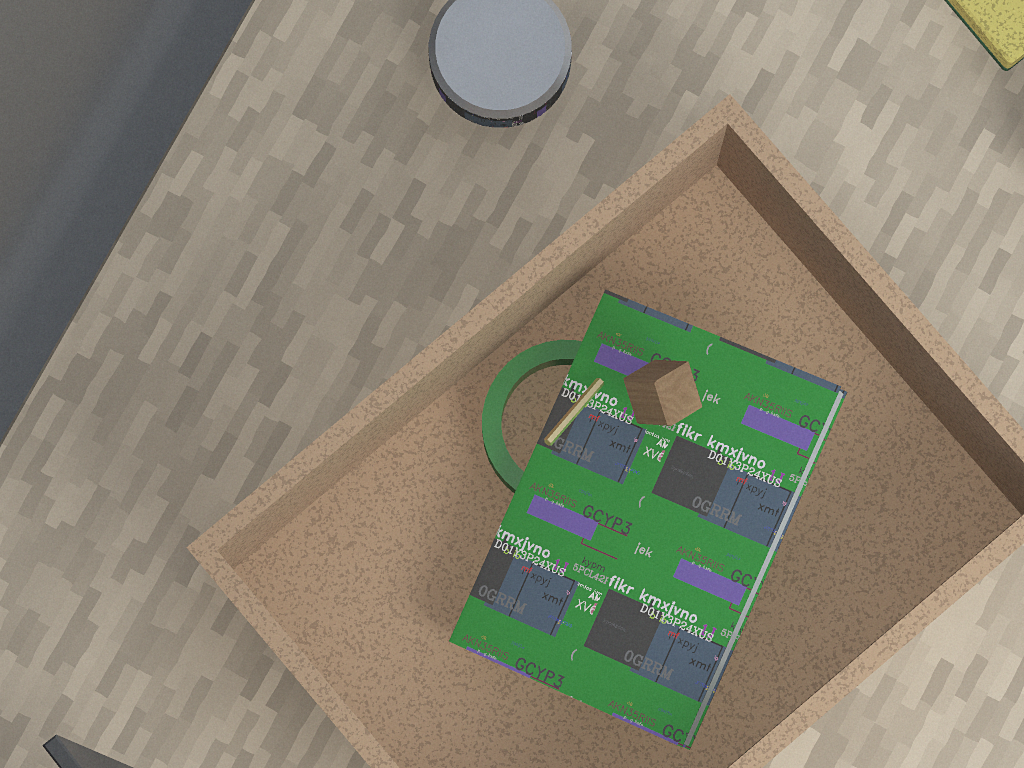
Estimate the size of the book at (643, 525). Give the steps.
Physical span ≈ 22.3 cm
Edges: (569, 695), (726, 339)
Span in the image = √((726 - 569)² + (695 - 339)²) = 389 px
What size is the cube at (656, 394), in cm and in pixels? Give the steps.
Physical span ≈ 3.7 cm
Edges: (631, 402), (694, 382)
Span in the image = √((694 - 631)² + (402 - 382)²) = 66 px
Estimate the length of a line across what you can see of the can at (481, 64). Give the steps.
Physical span ≈ 8.3 cm
Edges: (430, 64), (570, 64)
Span in the image = 570 - 430 = 140 px
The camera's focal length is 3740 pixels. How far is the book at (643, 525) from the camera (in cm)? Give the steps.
Depth = focal length × physical span / span in the image = 3740 × 22.3 / 389 = 214.4 cm
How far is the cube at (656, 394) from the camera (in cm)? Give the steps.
Depth = focal length × physical span / span in the image = 3740 × 3.7 / 66 = 209.7 cm
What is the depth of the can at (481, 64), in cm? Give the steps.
Depth = focal length × physical span / span in the image = 3740 × 8.3 / 140 = 221.7 cm
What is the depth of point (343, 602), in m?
2.197
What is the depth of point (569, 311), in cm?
222.2
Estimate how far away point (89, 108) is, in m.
2.157
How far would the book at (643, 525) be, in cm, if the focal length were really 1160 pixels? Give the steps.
Depth = focal length × physical span / span in the image = 1160 × 22.3 / 389 = 66.5 cm
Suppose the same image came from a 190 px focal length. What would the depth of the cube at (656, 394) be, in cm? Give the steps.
Depth = focal length × physical span / span in the image = 190 × 3.7 / 66 = 10.7 cm
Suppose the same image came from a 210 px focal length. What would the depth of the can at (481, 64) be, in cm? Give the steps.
Depth = focal length × physical span / span in the image = 210 × 8.3 / 140 = 12.5 cm
